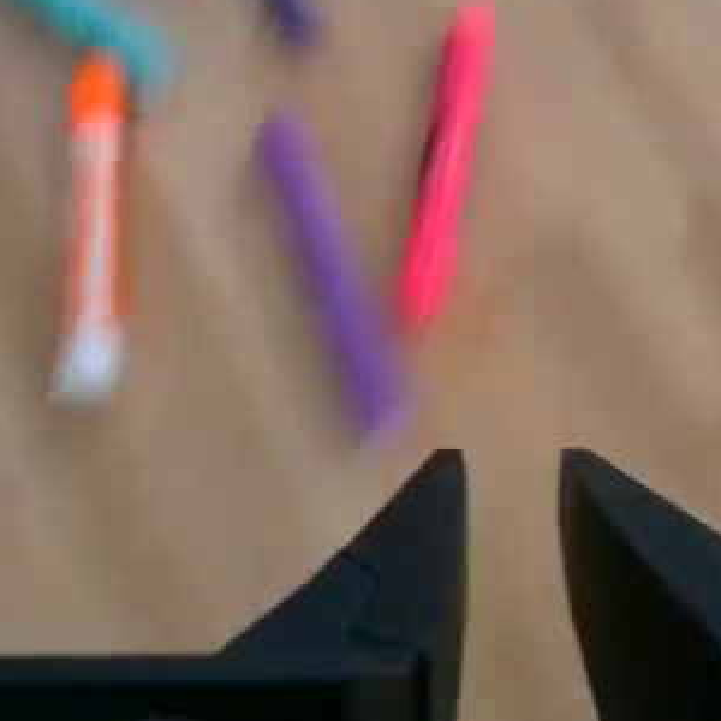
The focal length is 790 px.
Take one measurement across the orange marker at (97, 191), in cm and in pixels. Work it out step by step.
True size: about 12.9 cm
Edges: (88, 403), (103, 57)
Size in the image = sqrt((103 - 88)^2 + (403 - 57)^2) = 346 px
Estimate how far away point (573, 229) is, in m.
0.293
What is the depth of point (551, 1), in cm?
31.7
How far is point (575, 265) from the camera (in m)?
0.290
